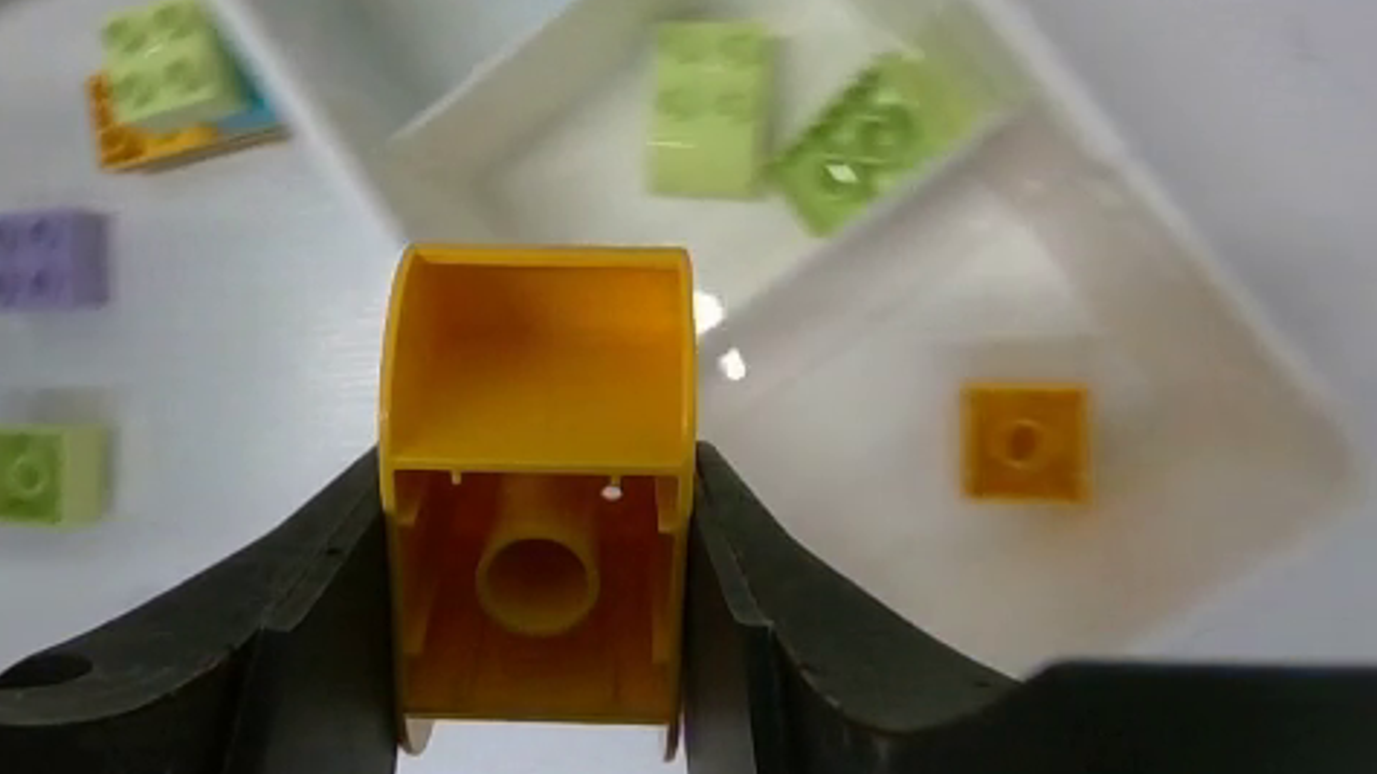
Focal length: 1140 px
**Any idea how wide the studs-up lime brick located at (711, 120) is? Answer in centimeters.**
3.2

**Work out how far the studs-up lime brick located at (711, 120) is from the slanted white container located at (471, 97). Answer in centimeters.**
6.9

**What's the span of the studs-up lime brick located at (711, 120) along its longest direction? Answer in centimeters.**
4.8

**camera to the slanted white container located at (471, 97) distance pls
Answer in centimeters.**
29.4

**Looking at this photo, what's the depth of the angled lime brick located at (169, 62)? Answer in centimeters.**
31.3

